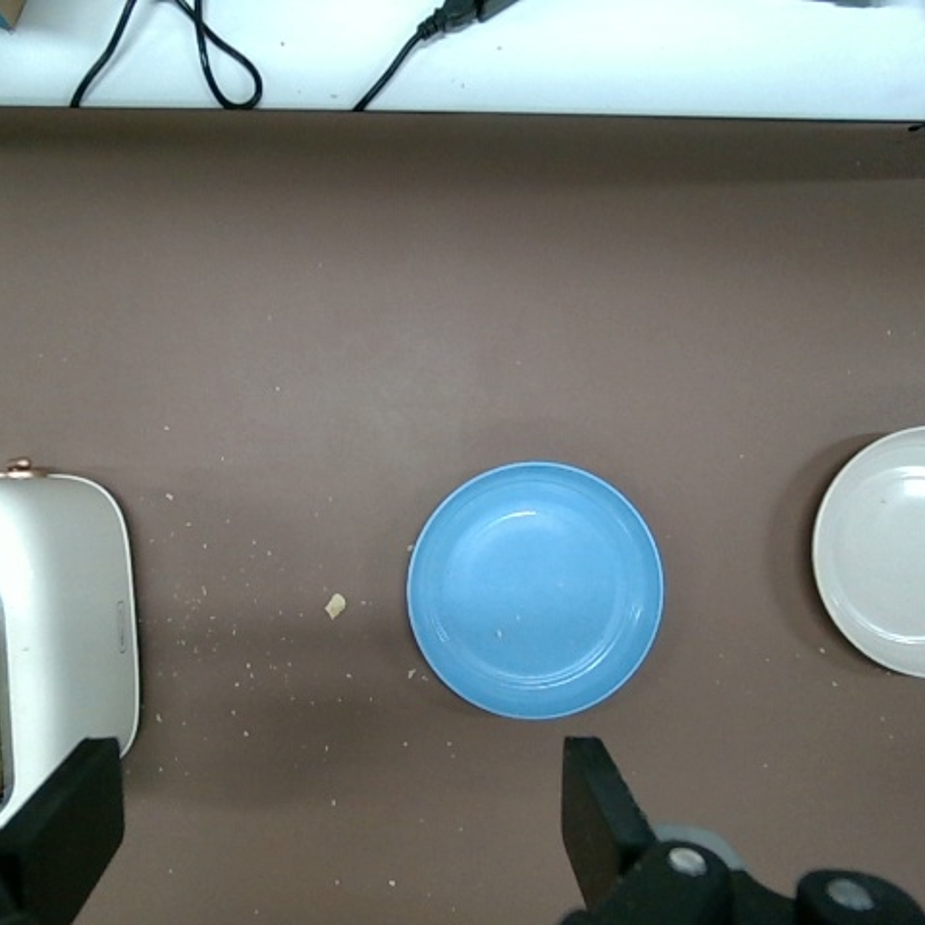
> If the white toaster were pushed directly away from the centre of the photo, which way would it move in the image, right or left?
left
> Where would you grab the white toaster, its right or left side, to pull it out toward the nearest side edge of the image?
left
